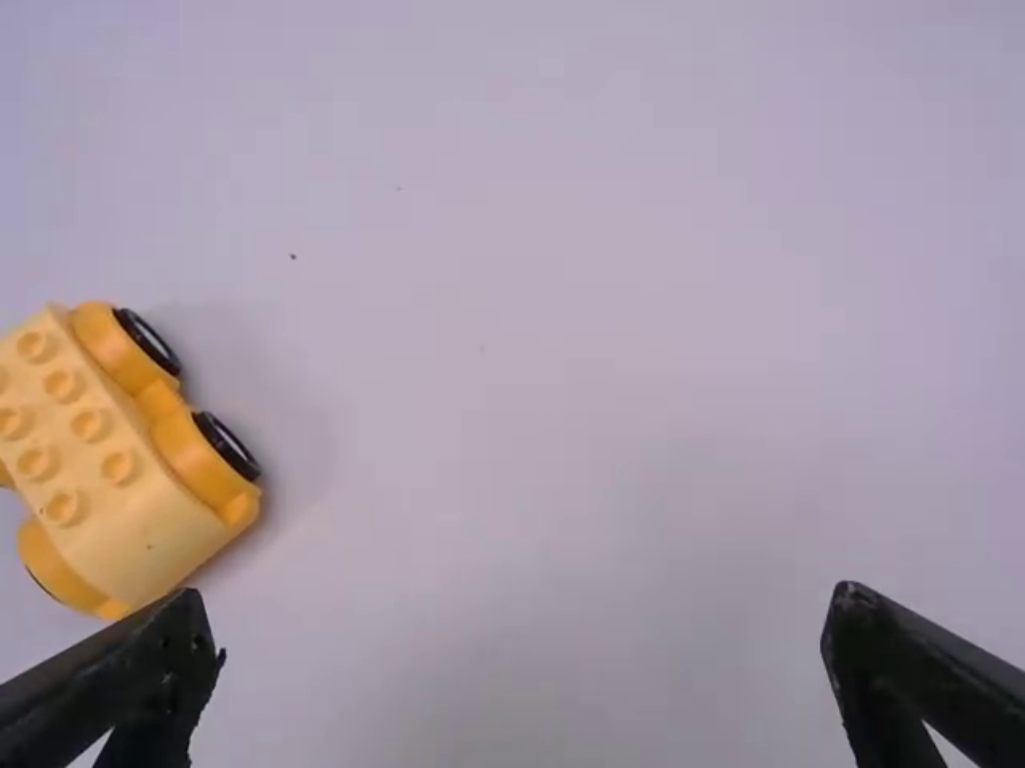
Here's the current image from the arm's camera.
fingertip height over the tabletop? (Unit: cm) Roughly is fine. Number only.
10
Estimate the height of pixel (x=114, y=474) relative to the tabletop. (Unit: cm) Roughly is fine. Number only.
4
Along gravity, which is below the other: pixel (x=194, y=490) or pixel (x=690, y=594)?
pixel (x=690, y=594)
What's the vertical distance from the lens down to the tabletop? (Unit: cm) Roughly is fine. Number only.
20
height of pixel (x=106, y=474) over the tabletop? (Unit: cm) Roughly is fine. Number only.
4
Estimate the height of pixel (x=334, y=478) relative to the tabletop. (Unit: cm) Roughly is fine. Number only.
0
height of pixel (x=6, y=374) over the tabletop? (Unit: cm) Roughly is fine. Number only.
4
